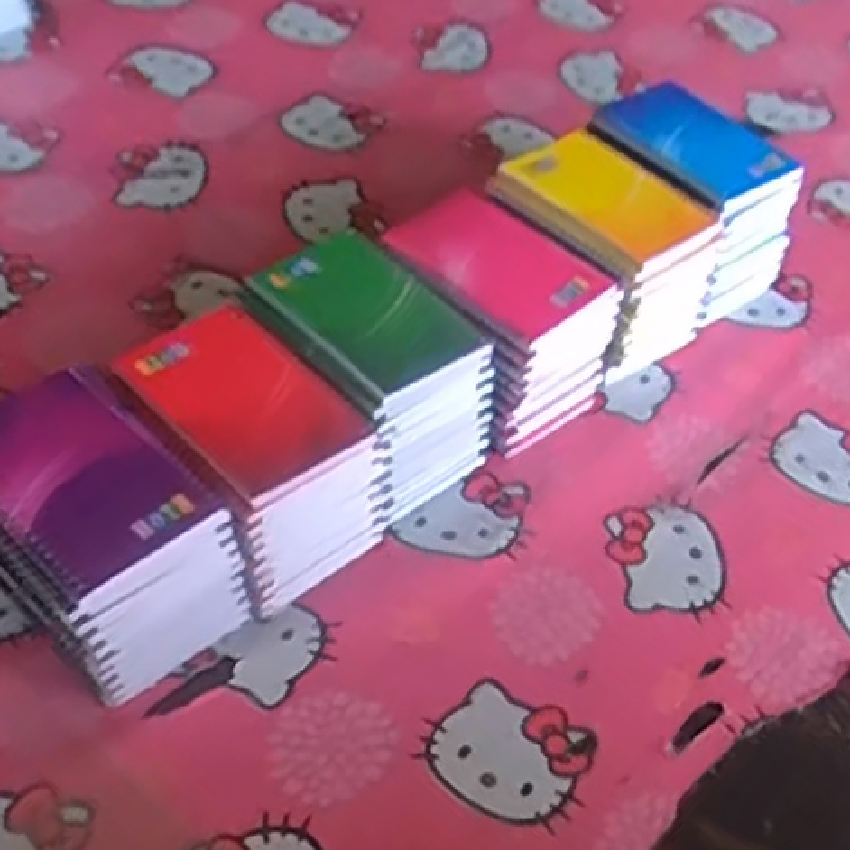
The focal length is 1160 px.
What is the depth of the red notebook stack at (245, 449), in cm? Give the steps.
Edges: (195, 318), (344, 567)
Physical span ≈ 16.2 cm
Span in pixels = sqrt((344 - 195)^2 + (567 - 318)^2) = 290 px
Depth = focal length * physical span / span in pixels = 1160 * 16.2 / 290 = 64.8 cm
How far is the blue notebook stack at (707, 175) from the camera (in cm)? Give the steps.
Edges: (644, 88), (761, 295)
Physical span ≈ 17.1 cm
Span in pixels = sqrt((761 - 644)^2 + (295 - 88)^2) = 238 px
Depth = focal length * physical span / span in pixels = 1160 * 17.1 / 238 = 83.3 cm
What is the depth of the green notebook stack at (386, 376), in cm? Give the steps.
Edges: (314, 242), (467, 475)
Physical span ≈ 16.9 cm
Span in pixels = sqrt((467 - 314)^2 + (475 - 242)^2) = 279 px
Depth = focal length * physical span / span in pixels = 1160 * 16.9 / 279 = 70.3 cm
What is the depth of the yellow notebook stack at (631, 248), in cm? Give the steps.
Edges: (550, 140), (678, 350)
Physical span ≈ 16.9 cm
Span in pixels = sqrt((678 - 550)^2 + (350 - 140)^2) = 246 px
Depth = focal length * physical span / span in pixels = 1160 * 16.9 / 246 = 79.7 cm
